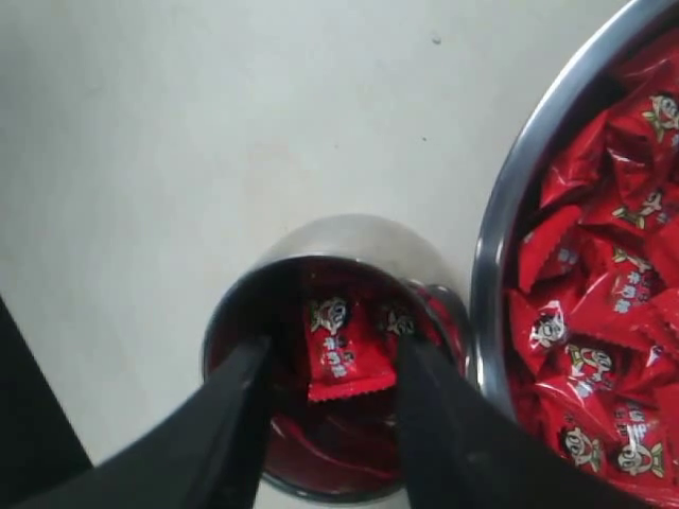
Which of the two, point (534, 428) or point (218, 91), is further from the camera?
Point (218, 91).
Would point (364, 378) be more than 37 cm from the camera in this shot?
Nope.
In this image, is point (18, 274) over 50 cm away from the camera?
Nope.
What's the distance to point (324, 279) from the camera position (centimeters)?
Approximately 17.3 cm.
Let me know the depth of point (486, 263). Measure in centimeters.
Approximately 16.1 cm.
Distance of point (115, 395) from the lens (centimeters)?
Approximately 23.8 cm.
